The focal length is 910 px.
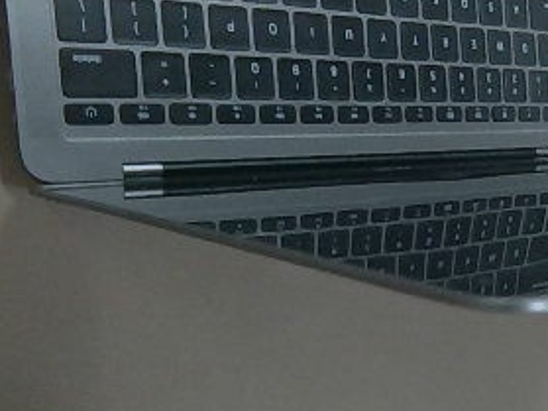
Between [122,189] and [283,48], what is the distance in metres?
0.089

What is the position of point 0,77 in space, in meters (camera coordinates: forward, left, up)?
(0.316, 0.088, 0.041)

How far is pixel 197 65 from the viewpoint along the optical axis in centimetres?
34.6

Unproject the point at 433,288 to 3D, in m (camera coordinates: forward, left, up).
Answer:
(0.150, -0.026, -0.014)

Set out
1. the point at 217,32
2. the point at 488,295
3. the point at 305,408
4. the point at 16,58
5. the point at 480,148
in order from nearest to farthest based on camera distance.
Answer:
1. the point at 488,295
2. the point at 16,58
3. the point at 217,32
4. the point at 305,408
5. the point at 480,148

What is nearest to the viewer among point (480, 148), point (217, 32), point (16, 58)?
point (16, 58)

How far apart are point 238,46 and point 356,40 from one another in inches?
2.30

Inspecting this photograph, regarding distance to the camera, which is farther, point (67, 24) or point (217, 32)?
point (217, 32)

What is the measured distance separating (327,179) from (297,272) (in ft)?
0.131

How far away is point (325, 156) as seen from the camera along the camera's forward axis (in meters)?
0.377

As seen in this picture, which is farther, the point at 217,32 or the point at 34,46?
the point at 217,32

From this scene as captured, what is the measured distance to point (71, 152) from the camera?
31.9 cm

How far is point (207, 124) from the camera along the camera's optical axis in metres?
0.349

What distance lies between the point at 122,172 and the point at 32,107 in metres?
0.036

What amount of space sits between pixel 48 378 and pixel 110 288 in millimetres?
37

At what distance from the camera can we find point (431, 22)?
0.414 metres

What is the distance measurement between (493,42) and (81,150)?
21.4 cm

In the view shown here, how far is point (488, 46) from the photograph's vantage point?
1.425 ft

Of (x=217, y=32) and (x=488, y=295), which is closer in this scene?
(x=488, y=295)

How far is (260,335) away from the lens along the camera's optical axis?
14.43 inches

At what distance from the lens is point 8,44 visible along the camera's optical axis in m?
0.313

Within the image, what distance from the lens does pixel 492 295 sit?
14.2 centimetres

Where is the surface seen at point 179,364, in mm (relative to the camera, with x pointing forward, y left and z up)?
(346, 35, -59)
